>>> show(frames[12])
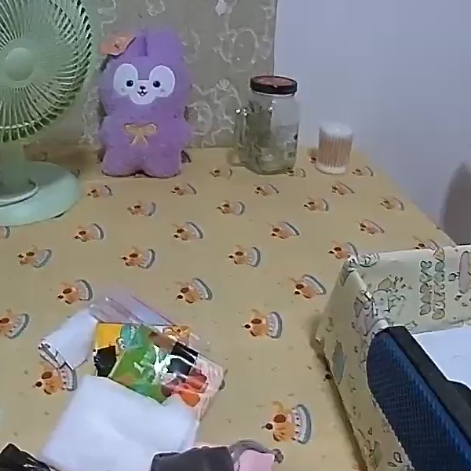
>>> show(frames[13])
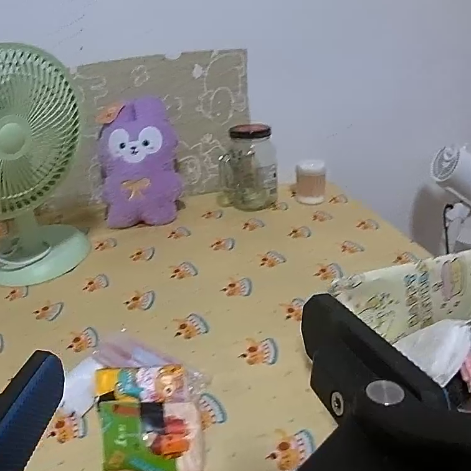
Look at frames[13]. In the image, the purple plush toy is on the left.
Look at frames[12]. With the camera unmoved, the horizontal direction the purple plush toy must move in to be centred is right.
